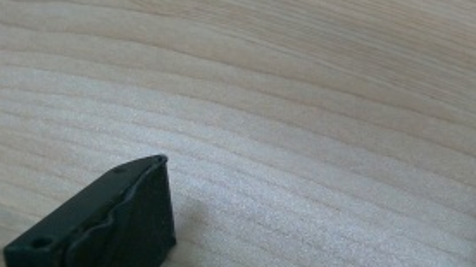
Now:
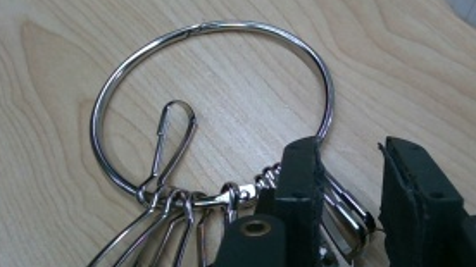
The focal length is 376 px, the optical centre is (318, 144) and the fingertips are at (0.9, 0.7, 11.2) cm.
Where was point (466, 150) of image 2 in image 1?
[114, 98]
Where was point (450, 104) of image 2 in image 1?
[94, 55]
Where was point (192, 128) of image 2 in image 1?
out of view
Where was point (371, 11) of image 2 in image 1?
out of view
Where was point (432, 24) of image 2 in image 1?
out of view
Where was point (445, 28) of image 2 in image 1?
out of view
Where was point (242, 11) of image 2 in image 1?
out of view
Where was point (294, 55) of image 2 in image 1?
out of view
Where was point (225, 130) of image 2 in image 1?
out of view
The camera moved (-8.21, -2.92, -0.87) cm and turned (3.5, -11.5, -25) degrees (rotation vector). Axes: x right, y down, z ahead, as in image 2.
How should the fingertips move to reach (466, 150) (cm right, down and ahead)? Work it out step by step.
Match in image 1: (114, 98)
Lens distortion: small
Without the rotation = (114, 98) rotated by (-3.5, 11.5, 25) degrees = (232, 64)
Parallax in x = 232 − 466 = -234 px
Pixels from centre = 232 − 318 = -86 px
Depth = (focal length × move right − pixels from centre × move ahead) ÷ parallax = (376 × (-8.21) − (-86) × (-0.87)) ÷ (-234) = (-3086.96 − 74.82) ÷ (-234) = -3161.78 ÷ (-234) = 13.5 cm
Right of the camera = (x − centre x) × depth ÷ focal length = (466 − 318) × 13.5 ÷ 376 = 5.3 cm
Down from the camera = (y − centre y) × depth ÷ focal length = (150 − 144) × 13.5 ÷ 376 = 0.2 cm
From the fingertips = (right, down, depth) − fingertips = (5.3, 0.2, 13.5) − (0.9, 0.7, 11.2) = (4.4, -0.5, 2.3) cm
Is that point where the fingertips would close? no
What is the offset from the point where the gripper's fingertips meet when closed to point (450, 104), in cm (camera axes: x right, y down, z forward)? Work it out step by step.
Match in image 1: (94, 55)
Lens distortion: small
Without the rotation = (94, 55) rotated by (-3.5, 11.5, 25) degrees = (234, 22)
Parallax in x = 234 − 450 = -216 px
Pixels from centre = 234 − 318 = -84 px
Depth = (focal length × move right − pixels from centre × move ahead) ÷ parallax = (376 × (-8.21) − (-84) × (-0.87)) ÷ (-216) = (-3086.96 − 73.08) ÷ (-216) = -3160.04 ÷ (-216) = 14.6 cm
Right of the camera = (x − centre x) × depth ÷ focal length = (450 − 318) × 14.6 ÷ 376 = 5.1 cm
Down from the camera = (y − centre y) × depth ÷ focal length = (104 − 144) × 14.6 ÷ 376 = -1.6 cm
From the fingertips = (right, down, depth) − fingertips = (5.1, -1.6, 14.6) − (0.9, 0.7, 11.2) = (4.2, -2.3, 3.4) cm
Is that point where the fingertips would close? no
